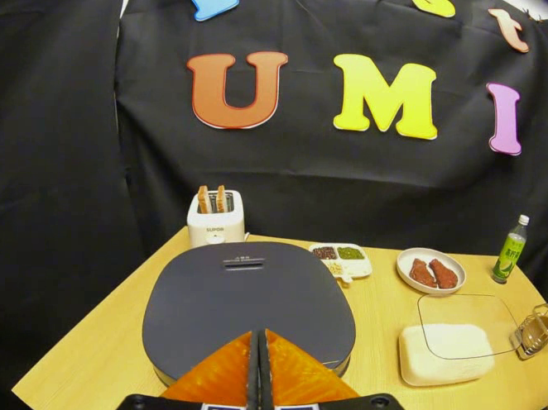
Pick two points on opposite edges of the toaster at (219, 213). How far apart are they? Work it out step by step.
Actual span ≈ 12.4 cm
Edge pixels: (187, 218), (243, 211)
Apparent span = √((243 - 187)² + (218 - 211)²) = 56 px
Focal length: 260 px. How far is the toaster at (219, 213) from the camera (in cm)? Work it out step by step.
Distance from the camera = focal length · actual span / apparent span = 260 · 12.4 / 56 = 57.6 cm
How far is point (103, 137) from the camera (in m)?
0.71
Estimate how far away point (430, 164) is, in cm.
71.9
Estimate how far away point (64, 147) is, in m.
0.59
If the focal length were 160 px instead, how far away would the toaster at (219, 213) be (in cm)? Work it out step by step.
Distance from the camera = focal length · actual span / apparent span = 160 · 12.4 / 56 = 35.4 cm
